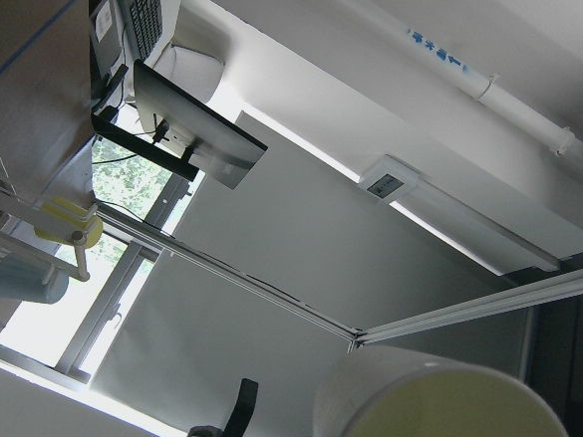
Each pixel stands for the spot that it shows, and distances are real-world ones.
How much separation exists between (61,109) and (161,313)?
1.786m

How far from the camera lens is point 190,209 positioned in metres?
2.589

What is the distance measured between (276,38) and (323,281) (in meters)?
1.372

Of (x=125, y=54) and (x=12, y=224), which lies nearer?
(x=12, y=224)

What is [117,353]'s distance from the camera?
2.293m

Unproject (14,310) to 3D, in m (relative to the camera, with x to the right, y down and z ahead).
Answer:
(-0.684, 0.227, 1.137)

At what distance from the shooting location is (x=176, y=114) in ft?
3.378

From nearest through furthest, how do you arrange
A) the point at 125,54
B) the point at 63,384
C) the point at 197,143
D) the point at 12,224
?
the point at 12,224, the point at 197,143, the point at 125,54, the point at 63,384

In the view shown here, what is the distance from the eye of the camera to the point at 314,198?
2842 mm

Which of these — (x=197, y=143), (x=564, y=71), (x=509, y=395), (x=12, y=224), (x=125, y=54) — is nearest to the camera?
(x=509, y=395)

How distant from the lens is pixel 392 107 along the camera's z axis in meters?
2.342

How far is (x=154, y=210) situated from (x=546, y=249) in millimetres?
2380

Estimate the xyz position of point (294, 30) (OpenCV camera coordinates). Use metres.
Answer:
(0.014, -0.924, 2.271)

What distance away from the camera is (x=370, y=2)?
7.506 ft

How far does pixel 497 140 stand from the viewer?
2.510 meters

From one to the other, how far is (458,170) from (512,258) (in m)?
0.842

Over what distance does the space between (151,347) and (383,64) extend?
6.147ft

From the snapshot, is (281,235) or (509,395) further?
(281,235)

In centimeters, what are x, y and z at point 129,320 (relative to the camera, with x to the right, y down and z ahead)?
(-82.5, 51.7, 234.9)

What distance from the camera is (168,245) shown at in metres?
1.338

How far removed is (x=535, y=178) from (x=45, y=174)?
245.3cm

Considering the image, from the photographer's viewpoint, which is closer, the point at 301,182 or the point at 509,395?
the point at 509,395

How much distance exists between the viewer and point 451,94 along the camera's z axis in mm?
2481
